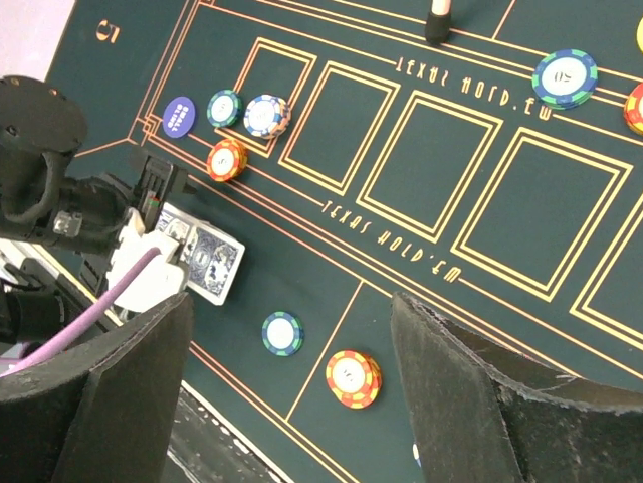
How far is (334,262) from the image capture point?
39.4 cm

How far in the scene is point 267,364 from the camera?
1.347ft

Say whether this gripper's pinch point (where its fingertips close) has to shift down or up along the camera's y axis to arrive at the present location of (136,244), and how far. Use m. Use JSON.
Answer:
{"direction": "up", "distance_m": 0.026}

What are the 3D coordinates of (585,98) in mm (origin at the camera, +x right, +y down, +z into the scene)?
(188, -102, 324)

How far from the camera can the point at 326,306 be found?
1.287 feet

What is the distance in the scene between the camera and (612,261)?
12.21 inches

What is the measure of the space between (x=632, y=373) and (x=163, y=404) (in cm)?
31.3

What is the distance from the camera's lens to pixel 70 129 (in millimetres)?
260

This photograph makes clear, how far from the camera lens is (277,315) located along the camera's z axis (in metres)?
0.40

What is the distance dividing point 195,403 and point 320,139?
29.4 cm

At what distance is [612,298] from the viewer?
0.31 m

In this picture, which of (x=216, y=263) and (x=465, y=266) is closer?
(x=465, y=266)

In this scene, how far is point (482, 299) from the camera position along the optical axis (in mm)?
341

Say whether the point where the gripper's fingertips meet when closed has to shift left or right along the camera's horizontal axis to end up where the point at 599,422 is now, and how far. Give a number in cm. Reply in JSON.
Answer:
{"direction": "right", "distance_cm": 4.3}

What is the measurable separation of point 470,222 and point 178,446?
363mm

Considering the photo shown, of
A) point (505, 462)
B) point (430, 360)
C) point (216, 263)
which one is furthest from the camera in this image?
point (216, 263)

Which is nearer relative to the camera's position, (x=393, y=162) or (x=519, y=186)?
(x=519, y=186)

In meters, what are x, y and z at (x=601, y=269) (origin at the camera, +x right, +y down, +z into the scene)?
(0.193, 0.019, 0.312)

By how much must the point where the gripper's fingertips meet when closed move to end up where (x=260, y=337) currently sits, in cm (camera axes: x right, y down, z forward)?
(-4.7, 6.4, 27.0)

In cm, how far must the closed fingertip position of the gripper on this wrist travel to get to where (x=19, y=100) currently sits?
21.9

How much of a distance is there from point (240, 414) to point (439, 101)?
338 mm

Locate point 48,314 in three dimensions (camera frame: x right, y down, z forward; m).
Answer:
(-0.329, 0.088, 0.500)

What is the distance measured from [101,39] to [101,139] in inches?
5.47

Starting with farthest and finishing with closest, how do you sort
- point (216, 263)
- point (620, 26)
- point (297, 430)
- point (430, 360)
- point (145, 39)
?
point (145, 39) > point (216, 263) > point (297, 430) > point (620, 26) > point (430, 360)

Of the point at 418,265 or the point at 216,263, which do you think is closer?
the point at 418,265

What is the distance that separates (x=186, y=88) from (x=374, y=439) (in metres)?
0.41

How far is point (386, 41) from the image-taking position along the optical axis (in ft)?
1.29
